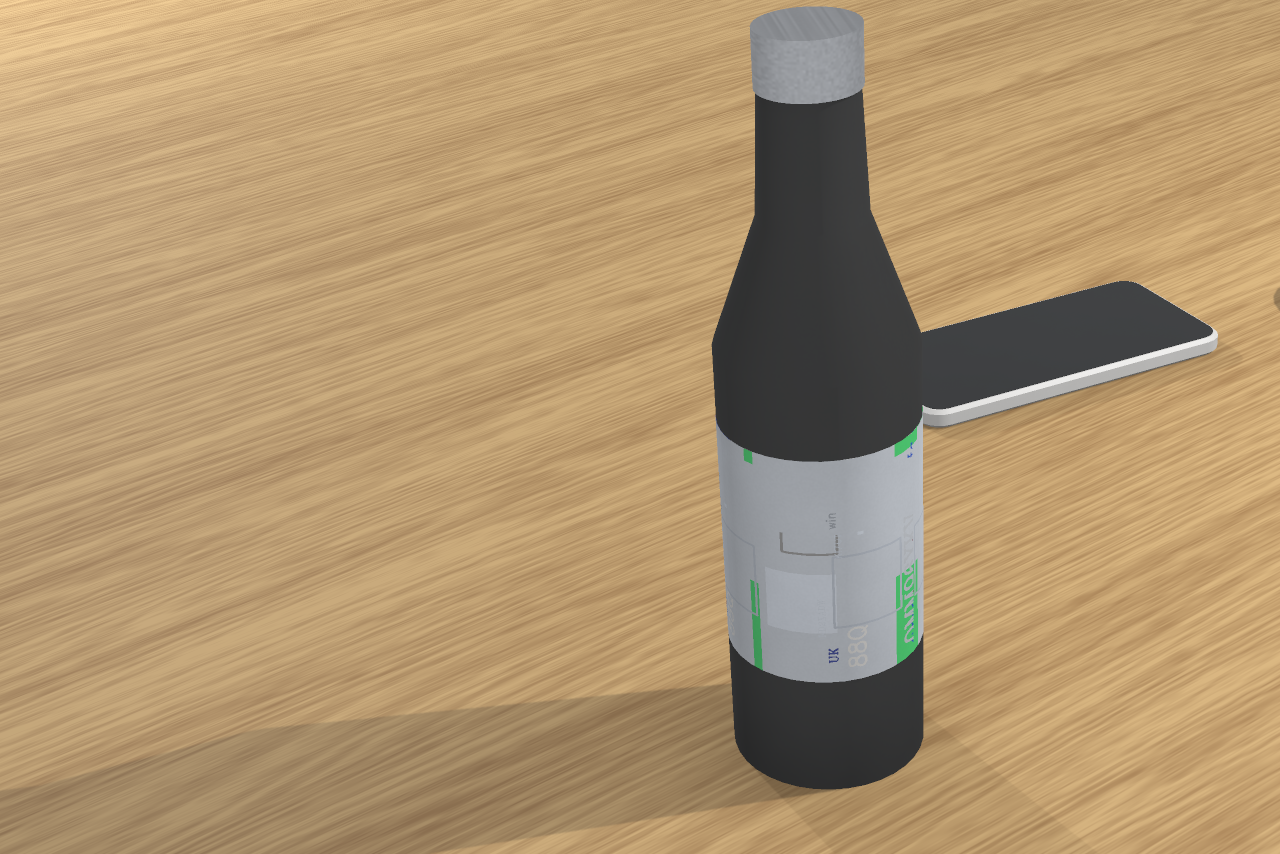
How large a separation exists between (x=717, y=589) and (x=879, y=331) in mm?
189

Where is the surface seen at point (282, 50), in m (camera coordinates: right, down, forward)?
(-0.234, -0.246, 1.319)

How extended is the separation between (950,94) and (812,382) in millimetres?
644

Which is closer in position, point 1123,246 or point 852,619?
point 852,619

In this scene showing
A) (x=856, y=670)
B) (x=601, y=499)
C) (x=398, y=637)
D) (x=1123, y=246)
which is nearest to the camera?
(x=856, y=670)

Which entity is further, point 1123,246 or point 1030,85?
point 1030,85

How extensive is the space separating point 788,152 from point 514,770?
8.70 inches

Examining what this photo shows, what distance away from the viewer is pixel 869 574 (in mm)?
581

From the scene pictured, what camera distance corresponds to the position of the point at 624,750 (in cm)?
63.9

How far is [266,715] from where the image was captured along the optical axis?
2.196 feet

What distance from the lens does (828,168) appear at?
0.536 meters

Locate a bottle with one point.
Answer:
[819, 433]

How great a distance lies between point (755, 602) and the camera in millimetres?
594

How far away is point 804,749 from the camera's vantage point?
0.610 meters

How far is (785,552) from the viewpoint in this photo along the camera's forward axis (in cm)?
57.8

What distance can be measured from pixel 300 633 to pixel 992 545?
0.250 metres

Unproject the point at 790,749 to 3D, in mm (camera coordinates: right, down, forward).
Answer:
(46, 98, 612)

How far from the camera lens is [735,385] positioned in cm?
56.3
